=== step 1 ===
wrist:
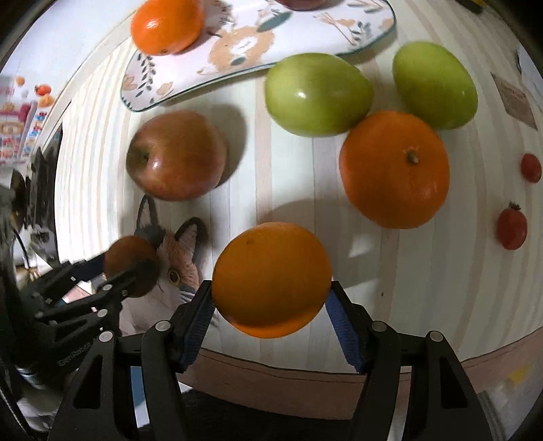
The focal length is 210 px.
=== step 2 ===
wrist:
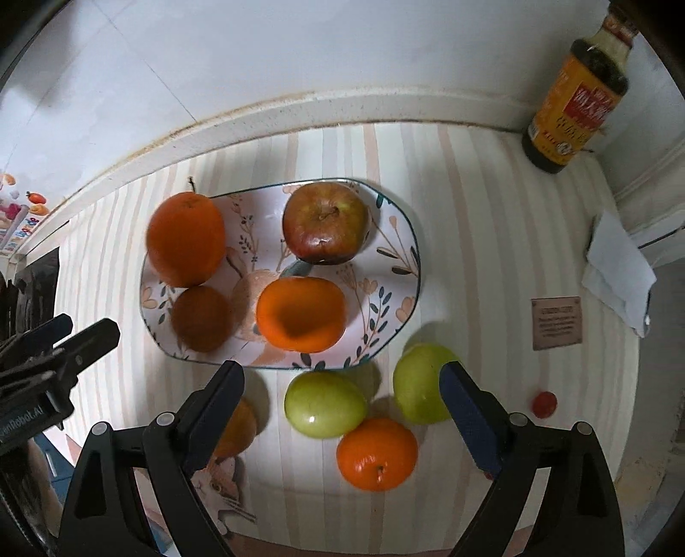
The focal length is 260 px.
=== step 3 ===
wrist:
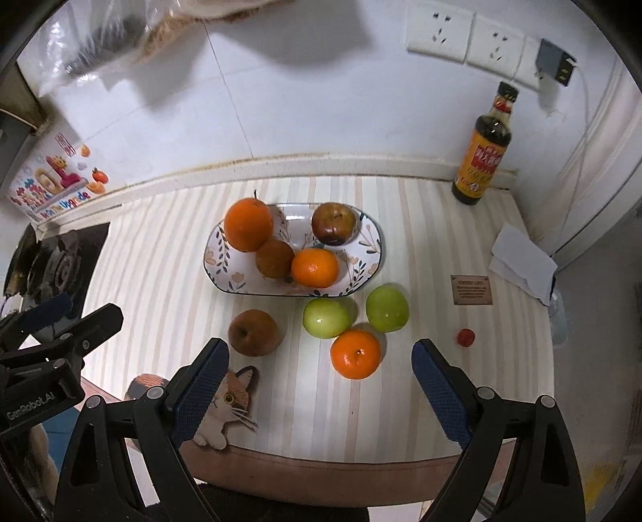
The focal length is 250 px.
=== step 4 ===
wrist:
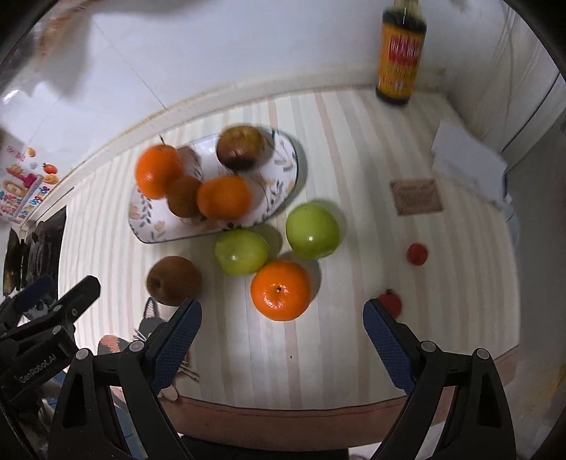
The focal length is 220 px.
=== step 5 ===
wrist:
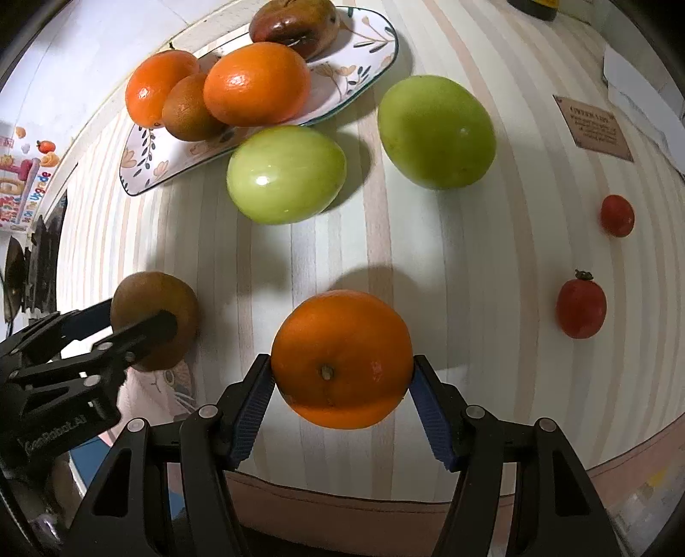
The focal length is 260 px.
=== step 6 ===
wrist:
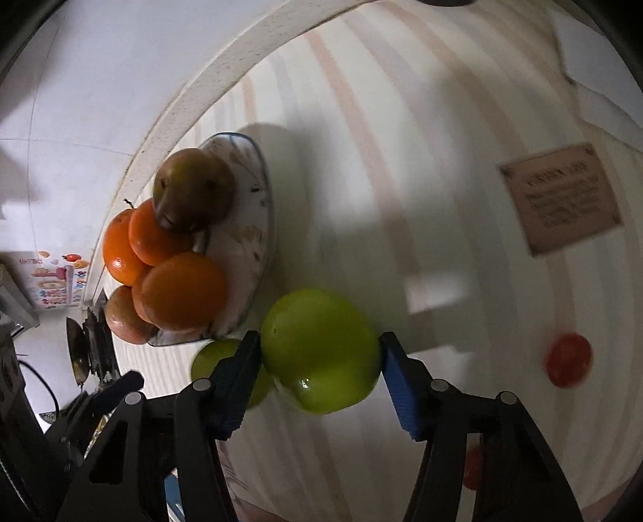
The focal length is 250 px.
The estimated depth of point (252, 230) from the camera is 6.4 inches.
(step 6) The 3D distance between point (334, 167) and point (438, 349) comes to 4.6 inches.
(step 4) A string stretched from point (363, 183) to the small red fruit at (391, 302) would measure 5.9 inches.
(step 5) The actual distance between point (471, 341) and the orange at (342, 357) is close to 2.9 inches.
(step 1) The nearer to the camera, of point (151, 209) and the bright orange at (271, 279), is the bright orange at (271, 279).
